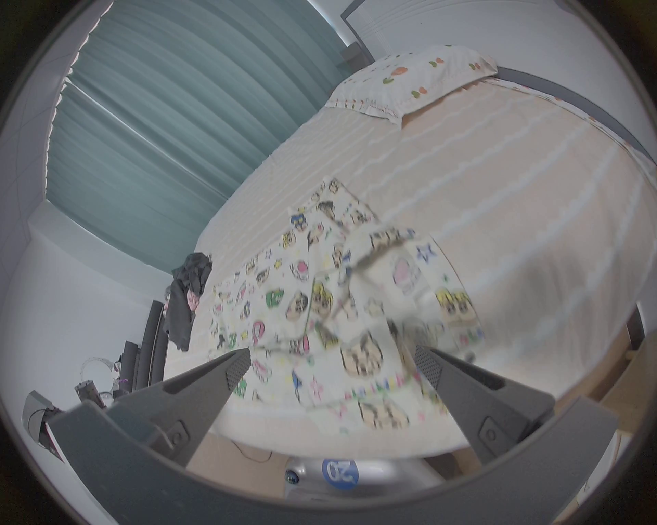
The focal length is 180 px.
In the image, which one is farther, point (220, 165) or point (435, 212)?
point (220, 165)

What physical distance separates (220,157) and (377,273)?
1.72m

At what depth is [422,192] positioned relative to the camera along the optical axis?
9.48 inches

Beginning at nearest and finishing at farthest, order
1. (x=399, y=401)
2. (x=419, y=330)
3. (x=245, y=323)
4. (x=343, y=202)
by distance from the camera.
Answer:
(x=399, y=401) < (x=419, y=330) < (x=343, y=202) < (x=245, y=323)

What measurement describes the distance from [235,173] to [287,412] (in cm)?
178.3

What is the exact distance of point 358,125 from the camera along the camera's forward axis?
0.47 meters

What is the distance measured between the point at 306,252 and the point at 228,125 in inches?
59.93

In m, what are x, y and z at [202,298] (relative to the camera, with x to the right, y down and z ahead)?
(-0.541, 0.152, 0.656)

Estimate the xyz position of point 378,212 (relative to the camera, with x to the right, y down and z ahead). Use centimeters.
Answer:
(8.2, -8.3, 27.6)

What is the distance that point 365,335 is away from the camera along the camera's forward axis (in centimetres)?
15.5

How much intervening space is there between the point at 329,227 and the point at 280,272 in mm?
148

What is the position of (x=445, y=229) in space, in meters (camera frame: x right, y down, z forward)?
(0.149, -0.042, 0.197)

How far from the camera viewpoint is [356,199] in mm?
321

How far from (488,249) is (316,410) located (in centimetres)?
26.8

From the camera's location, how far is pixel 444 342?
0.15 metres

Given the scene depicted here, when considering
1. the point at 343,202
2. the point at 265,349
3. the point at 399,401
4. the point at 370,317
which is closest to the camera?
the point at 399,401

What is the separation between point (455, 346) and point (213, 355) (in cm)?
52.5

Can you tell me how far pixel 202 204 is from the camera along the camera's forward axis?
153.8cm

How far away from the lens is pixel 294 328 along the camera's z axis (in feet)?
0.89

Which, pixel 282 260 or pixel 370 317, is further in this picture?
pixel 282 260

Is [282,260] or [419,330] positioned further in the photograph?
[282,260]

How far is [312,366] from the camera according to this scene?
189 mm

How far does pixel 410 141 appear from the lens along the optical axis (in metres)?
0.30
